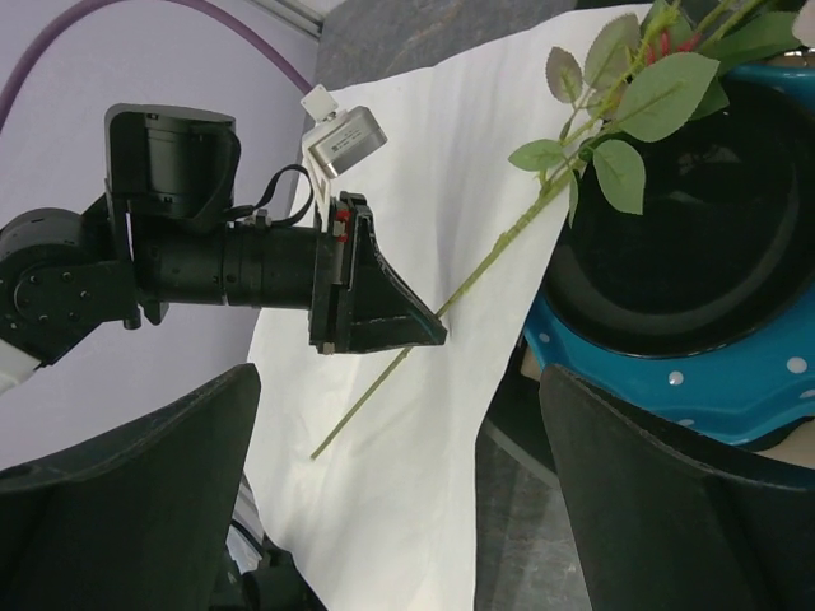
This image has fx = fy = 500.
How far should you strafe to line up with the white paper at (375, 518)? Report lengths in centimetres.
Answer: Should be 2.7 cm to the left.
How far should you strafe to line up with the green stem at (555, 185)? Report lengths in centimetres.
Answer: Should be 9.3 cm to the right.
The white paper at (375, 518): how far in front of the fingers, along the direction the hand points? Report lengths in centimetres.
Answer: 7.3 cm ahead.
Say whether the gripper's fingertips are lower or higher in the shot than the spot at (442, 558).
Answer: In the shot, the gripper's fingertips appear higher than the spot at (442, 558).
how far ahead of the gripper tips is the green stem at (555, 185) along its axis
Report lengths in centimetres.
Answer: 16.7 cm along the approach axis.
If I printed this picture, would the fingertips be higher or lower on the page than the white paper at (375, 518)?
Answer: The fingertips are higher in the picture.
